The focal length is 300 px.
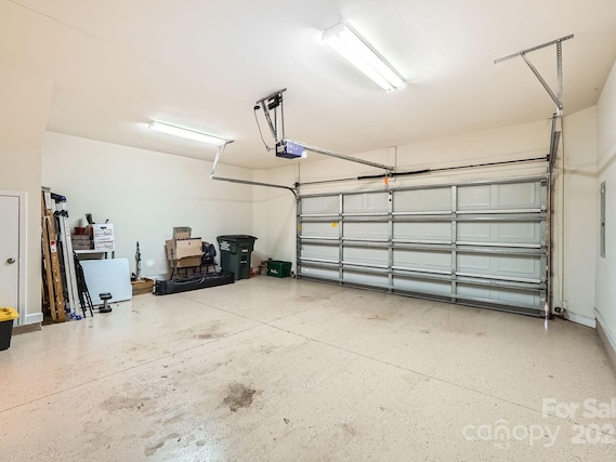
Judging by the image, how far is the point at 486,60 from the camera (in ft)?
8.99

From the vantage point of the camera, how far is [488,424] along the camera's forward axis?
1921mm

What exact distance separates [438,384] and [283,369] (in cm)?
129

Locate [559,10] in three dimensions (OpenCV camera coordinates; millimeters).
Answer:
(1760, -1548, 2107)

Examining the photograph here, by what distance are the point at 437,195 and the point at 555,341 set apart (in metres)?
2.66

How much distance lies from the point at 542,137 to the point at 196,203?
6428 mm

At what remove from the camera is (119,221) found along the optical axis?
5.62m

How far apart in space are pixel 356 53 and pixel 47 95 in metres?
3.33

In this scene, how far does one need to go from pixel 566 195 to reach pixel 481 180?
1.07m

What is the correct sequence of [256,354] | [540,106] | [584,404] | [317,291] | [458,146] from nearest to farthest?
[584,404] < [256,354] < [540,106] < [458,146] < [317,291]

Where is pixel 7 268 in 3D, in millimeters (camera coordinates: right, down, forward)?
(-3502, 441, 3482)

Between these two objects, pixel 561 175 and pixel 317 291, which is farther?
pixel 317 291

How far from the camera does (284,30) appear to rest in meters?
2.33

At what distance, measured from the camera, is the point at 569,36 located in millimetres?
2378

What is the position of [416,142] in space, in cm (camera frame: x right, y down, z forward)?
(196, -161, 544)

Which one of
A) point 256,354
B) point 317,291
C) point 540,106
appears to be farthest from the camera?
point 317,291

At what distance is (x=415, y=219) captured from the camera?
214 inches

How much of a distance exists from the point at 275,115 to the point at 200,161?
3.57 meters

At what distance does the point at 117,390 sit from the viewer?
2.32 metres

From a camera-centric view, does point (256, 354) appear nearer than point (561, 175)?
Yes

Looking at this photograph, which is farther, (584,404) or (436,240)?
(436,240)

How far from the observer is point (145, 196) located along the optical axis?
19.6 feet

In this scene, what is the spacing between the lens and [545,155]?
4238mm
